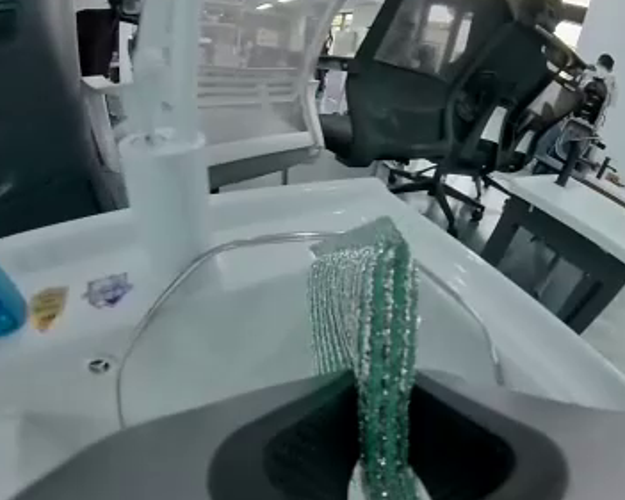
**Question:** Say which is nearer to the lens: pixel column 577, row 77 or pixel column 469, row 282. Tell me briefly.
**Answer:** Pixel column 469, row 282 is in front.

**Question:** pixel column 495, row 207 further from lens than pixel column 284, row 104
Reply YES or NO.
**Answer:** YES

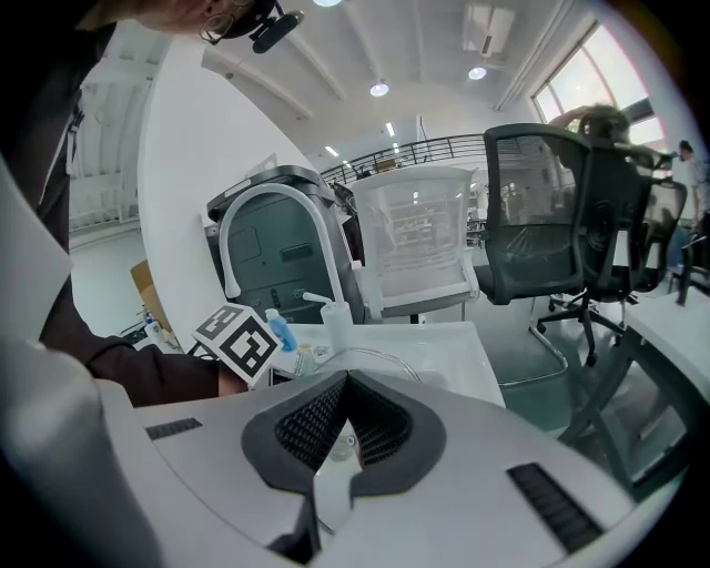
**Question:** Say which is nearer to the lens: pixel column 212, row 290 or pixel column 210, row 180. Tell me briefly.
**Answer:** Pixel column 212, row 290 is in front.

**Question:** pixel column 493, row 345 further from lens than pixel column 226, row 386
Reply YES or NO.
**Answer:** YES

